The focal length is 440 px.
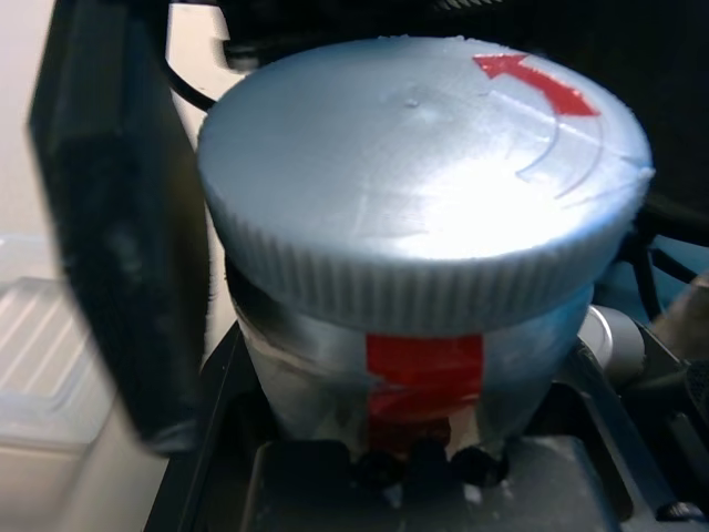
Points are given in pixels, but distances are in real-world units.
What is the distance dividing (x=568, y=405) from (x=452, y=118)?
5.6 centimetres

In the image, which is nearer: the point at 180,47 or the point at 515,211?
the point at 515,211

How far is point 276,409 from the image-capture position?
0.268 ft

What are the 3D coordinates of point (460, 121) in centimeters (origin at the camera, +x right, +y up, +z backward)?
(1.6, 2.2, -6.6)

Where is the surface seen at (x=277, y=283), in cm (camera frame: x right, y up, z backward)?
(-1.0, -0.2, -5.8)

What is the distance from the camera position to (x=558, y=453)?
0.062 m

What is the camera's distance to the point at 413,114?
0.222 ft

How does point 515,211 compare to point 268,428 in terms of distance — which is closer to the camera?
point 515,211

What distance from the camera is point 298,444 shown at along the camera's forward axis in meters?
0.065

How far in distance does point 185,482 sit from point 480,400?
4.7 centimetres

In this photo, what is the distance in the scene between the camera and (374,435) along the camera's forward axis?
2.78 inches

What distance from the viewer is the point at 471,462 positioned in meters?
0.063

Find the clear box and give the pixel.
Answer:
(44, 356)

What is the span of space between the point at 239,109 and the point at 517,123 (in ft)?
0.143

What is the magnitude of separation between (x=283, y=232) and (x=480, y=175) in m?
0.027

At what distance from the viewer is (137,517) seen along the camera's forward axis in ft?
0.559

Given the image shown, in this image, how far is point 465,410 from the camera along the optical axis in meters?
0.067

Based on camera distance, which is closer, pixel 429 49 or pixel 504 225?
pixel 504 225
